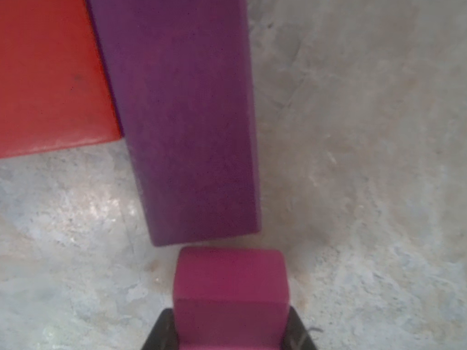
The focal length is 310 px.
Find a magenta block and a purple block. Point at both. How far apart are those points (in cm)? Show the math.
Magenta block: pixel (231, 283), depth ≈ 8.6 cm
Purple block: pixel (167, 11), depth ≈ 5.8 cm
Offset across the image ≈ 6.1 cm
Depth offset = 8.6 - 5.8 = 2.8 cm
Total distance = sqrt(offset across the image^2 + depth offset^2) = sqrt(6.1^2 + 2.8^2) = 6.7 cm
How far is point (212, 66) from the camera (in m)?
0.06
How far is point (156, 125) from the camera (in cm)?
6.7
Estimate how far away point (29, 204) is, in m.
0.09
